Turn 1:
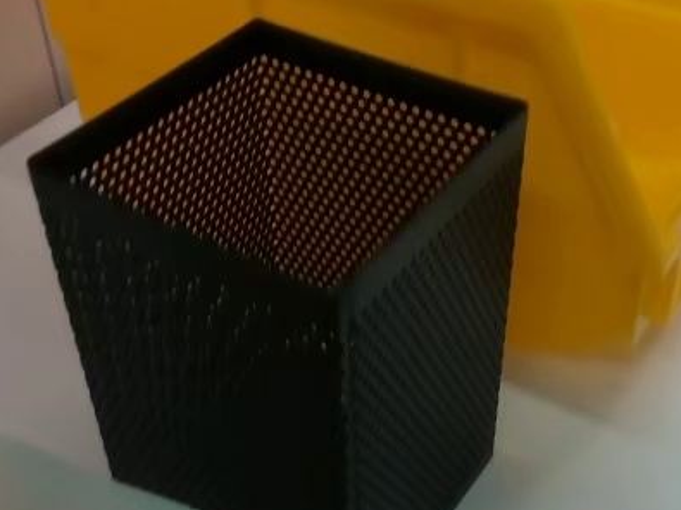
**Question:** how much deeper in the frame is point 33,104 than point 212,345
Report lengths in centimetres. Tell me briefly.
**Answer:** by 24.2 centimeters

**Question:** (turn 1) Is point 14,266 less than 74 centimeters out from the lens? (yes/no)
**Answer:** yes

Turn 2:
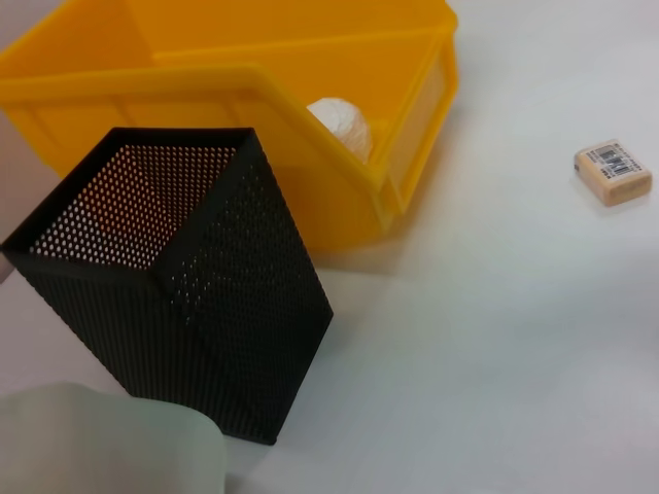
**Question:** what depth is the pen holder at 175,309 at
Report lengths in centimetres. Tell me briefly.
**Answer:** Looks like 20.2 centimeters.

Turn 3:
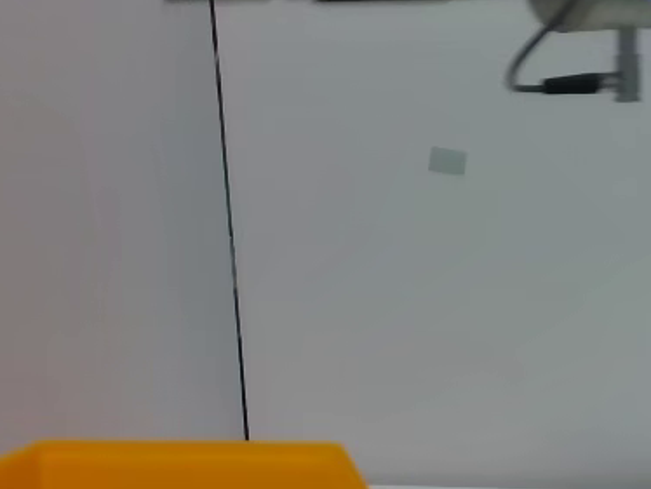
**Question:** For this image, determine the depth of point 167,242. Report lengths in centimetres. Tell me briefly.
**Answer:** About 84.3 centimeters from the camera.

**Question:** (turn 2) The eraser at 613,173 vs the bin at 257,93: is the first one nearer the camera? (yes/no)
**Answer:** no

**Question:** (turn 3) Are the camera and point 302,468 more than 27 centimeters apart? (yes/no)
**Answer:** yes

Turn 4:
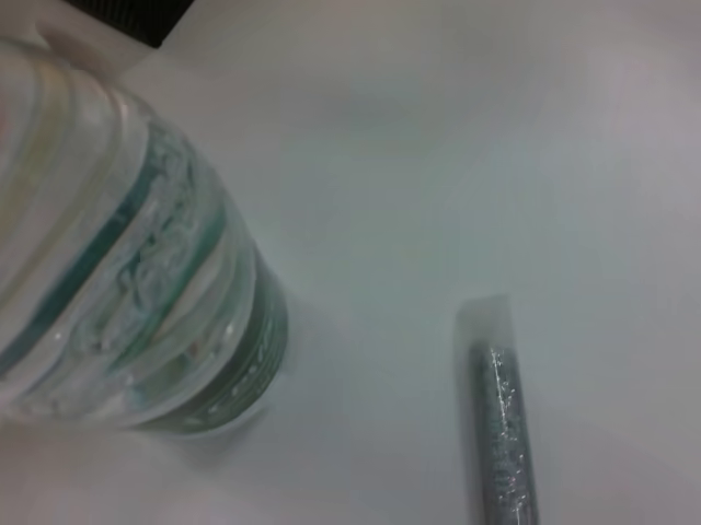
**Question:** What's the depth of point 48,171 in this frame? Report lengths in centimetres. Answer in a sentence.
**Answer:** The depth is 8.2 centimeters.

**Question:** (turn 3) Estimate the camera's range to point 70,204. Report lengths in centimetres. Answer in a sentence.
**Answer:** Its depth is about 73.7 centimeters.

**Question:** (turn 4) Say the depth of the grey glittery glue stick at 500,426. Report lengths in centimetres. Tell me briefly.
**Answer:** Around 20.7 centimeters.

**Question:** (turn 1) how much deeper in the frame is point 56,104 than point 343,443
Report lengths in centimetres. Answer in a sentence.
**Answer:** Point 56,104 is 25.7 centimeters farther back.

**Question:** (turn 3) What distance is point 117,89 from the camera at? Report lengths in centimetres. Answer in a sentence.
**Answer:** It's roughly 79.1 centimeters from the lens.

